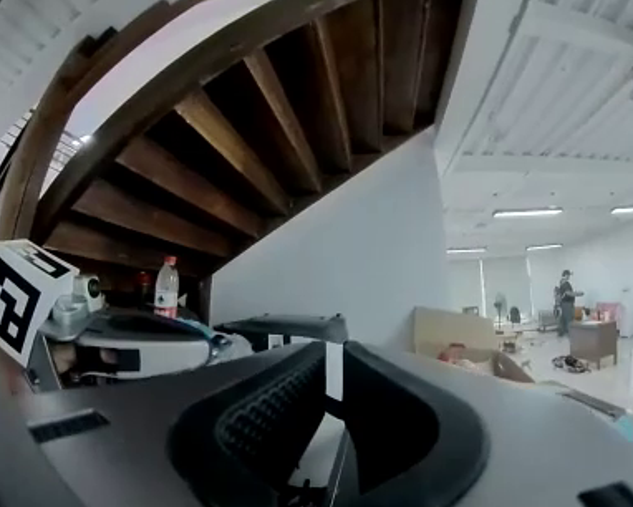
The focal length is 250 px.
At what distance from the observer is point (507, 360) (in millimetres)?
1142

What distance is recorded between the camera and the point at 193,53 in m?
0.64

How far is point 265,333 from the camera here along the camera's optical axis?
1.20 metres

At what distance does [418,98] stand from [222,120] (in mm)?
1349

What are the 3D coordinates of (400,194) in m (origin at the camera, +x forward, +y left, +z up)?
(1.719, -0.604, 0.421)

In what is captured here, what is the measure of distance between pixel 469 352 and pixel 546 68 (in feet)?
6.33

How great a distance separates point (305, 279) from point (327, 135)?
0.96 m

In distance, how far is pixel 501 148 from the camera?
204.0 cm

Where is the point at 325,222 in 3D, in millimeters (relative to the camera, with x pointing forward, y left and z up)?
(1765, -63, 216)

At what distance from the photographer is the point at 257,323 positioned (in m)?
1.27

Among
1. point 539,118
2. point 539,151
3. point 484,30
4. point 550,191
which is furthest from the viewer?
point 550,191

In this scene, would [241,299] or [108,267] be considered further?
[241,299]

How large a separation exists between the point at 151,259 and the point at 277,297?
84.7 centimetres

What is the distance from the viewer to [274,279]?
1.78 meters

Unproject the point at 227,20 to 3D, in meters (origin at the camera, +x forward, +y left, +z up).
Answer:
(0.649, 0.332, 0.800)

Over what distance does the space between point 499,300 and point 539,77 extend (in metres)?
4.82

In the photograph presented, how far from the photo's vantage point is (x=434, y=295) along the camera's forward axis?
63.67 inches

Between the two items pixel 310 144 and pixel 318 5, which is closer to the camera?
pixel 318 5

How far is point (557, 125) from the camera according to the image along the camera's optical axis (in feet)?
5.00

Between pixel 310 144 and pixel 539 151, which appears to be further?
pixel 539 151

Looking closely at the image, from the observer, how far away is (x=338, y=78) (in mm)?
1050

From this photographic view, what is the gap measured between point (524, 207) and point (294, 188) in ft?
12.87

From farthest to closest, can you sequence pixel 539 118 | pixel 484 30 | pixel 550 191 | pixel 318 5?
pixel 550 191 > pixel 539 118 > pixel 484 30 > pixel 318 5
